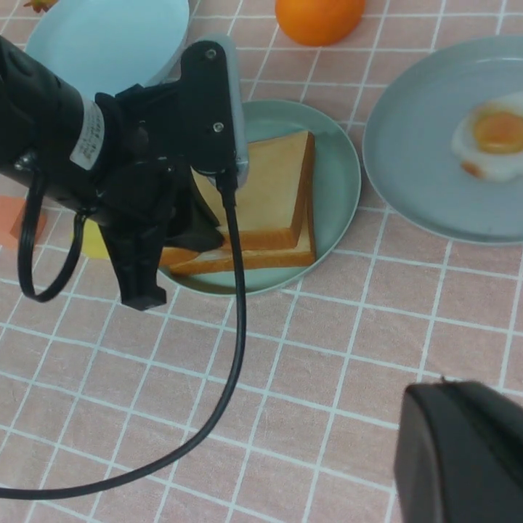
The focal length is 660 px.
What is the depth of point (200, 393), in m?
0.484
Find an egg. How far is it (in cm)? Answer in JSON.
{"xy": [508, 133], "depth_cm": 48.4}
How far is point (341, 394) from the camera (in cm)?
44.9
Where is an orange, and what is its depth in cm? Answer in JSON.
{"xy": [318, 22], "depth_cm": 56.1}
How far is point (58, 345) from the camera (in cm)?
54.6
